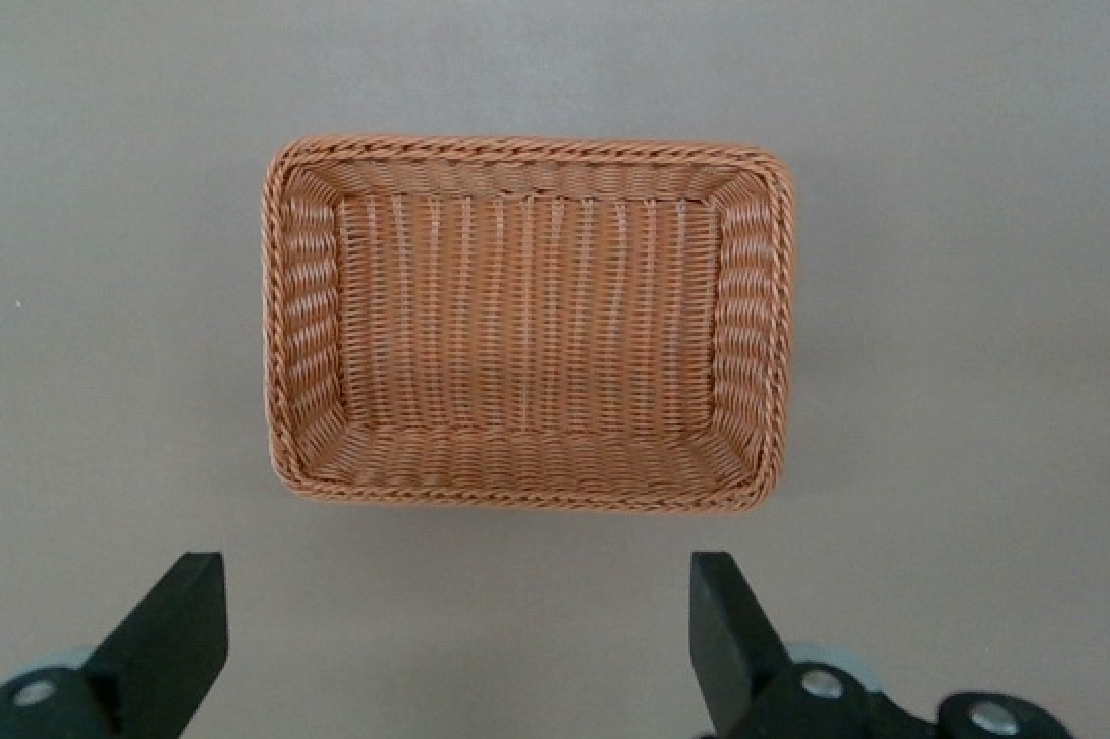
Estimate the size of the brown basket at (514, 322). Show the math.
Physical size ≈ 33.7 cm
Opposite edges: (266, 316), (789, 330)
Size in the image = √((789 - 266)² + (330 - 316)²) = 523 px
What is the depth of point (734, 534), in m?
0.589
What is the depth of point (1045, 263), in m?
0.561
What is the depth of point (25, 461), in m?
0.598
